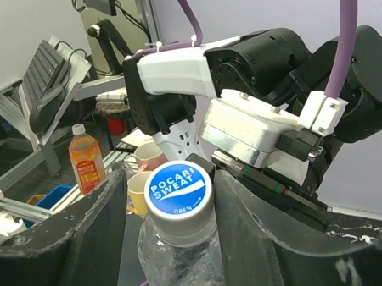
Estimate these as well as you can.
The z-distance from the camera to the spot at pixel <337, 181> is 30.3 inches.
Between the cap @ <180, 189> and the spot at pixel <22, 212>, the one closer to the camera is the cap @ <180, 189>.
Comparing the spot at pixel <203, 279> with the spot at pixel <301, 235>, the object at greater depth is the spot at pixel <203, 279>.
The distance from the camera to the spot at pixel <183, 142> comes out to 20.4 inches.
The camera depth at the spot at pixel <70, 211> is 3.7 inches.
